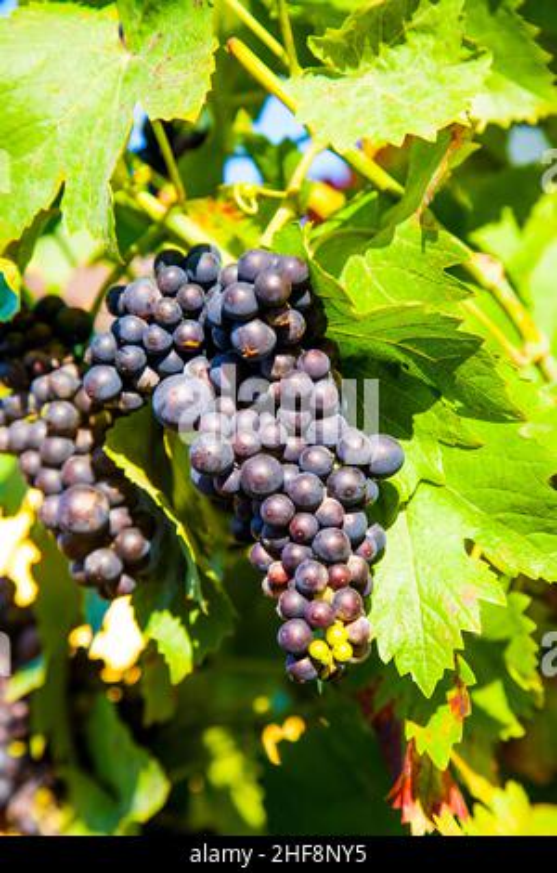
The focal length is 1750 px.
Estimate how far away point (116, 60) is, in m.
0.58
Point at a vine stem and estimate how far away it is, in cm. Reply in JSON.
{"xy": [290, 195], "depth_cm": 58.6}
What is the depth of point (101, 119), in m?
0.57
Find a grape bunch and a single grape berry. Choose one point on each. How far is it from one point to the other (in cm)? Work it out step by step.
Grape bunch: at (264, 435), depth ≈ 52.7 cm
Single grape berry: at (82, 509), depth ≈ 57.8 cm
Gap in the image plane ≈ 6.5 cm
Depth gap = 57.8 − 52.7 = 5.1 cm
Straight-line distance = √(gap in the image plane² + depth gap²) = √(6.5² + 5.1²) = 8.3 cm
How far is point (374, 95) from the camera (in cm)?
55.6
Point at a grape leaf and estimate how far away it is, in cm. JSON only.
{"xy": [427, 589], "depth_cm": 55.1}
